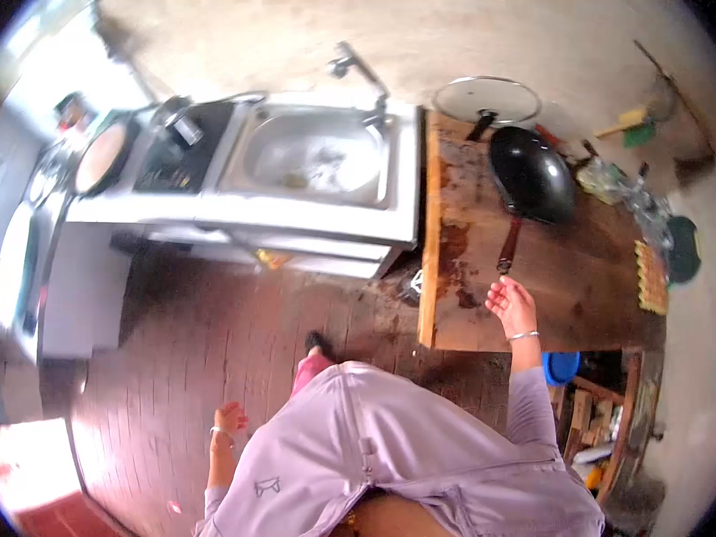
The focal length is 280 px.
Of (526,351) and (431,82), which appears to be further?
(431,82)

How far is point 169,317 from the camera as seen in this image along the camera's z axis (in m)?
1.29

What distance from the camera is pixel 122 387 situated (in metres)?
1.20

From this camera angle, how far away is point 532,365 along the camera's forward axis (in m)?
0.36

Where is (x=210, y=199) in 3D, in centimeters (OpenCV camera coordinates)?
(-42.5, -20.0, 69.8)

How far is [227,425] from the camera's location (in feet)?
1.50

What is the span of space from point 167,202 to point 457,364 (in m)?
1.43

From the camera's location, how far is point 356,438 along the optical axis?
240 millimetres

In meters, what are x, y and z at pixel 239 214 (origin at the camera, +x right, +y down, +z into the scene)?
(-0.323, -0.149, 0.694)

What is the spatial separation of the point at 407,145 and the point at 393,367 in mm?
1017

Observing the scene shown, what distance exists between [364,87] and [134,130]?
2.855ft

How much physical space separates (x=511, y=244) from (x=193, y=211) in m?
0.85

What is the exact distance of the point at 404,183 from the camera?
0.73 metres

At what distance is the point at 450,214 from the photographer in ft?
2.32

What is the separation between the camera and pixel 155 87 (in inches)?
25.56

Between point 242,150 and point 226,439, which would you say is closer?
point 226,439

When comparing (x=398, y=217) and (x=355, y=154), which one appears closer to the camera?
(x=398, y=217)

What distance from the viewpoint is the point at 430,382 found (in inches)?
51.95

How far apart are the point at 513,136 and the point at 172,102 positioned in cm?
110.4

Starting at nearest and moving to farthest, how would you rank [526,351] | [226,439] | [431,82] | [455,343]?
[526,351] → [226,439] → [455,343] → [431,82]

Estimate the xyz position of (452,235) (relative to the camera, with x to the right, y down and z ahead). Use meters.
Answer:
(0.245, -0.086, 0.683)

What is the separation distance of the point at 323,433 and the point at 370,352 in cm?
106.4

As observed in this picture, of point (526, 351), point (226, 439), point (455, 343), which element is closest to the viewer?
point (526, 351)
